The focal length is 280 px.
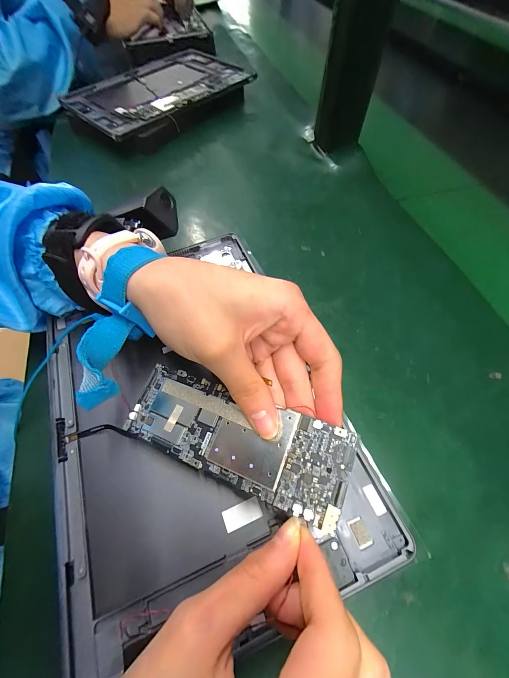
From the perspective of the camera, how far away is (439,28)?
72.9 centimetres

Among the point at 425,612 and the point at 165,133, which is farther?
the point at 165,133

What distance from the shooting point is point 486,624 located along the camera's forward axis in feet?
0.482

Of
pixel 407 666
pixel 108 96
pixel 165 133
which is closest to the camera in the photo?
pixel 407 666

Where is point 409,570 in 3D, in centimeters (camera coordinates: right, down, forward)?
(8.8, 13.2, 15.9)

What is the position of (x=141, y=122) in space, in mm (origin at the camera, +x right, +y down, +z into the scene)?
(-148, -282, 364)

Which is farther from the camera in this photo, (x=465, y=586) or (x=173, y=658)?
(x=465, y=586)

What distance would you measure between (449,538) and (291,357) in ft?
0.478

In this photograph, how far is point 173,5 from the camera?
1.744ft

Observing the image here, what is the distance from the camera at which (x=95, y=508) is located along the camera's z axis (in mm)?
165

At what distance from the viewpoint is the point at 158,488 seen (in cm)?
17.3

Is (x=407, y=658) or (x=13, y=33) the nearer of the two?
(x=407, y=658)

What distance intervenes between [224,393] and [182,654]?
9.8 cm

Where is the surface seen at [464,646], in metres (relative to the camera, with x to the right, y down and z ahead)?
(0.108, 0.159, 0.144)

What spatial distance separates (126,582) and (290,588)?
0.092m

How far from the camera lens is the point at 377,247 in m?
0.271

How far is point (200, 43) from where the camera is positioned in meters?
0.474

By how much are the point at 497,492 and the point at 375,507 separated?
88mm

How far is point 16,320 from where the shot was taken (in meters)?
0.200

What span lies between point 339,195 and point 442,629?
34.5 cm

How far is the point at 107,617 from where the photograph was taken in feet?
0.436

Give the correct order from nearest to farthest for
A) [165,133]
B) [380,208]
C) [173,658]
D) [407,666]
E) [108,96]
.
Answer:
[173,658] < [407,666] < [380,208] < [165,133] < [108,96]

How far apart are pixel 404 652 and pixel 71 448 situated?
213 millimetres
